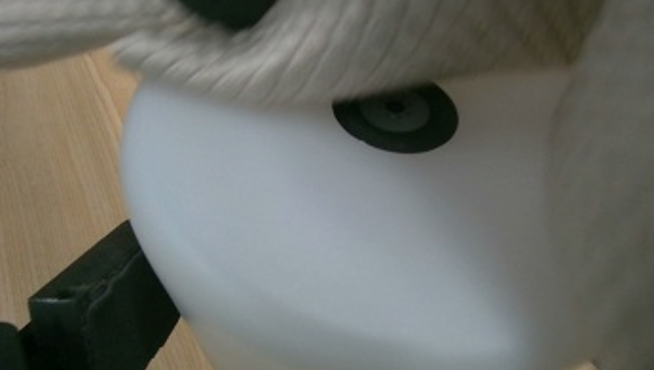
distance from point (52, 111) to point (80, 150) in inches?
1.6 inches

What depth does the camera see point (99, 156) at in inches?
8.3 inches

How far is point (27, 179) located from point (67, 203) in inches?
1.1 inches

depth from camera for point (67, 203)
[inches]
7.5 inches

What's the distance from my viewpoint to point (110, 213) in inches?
7.4 inches

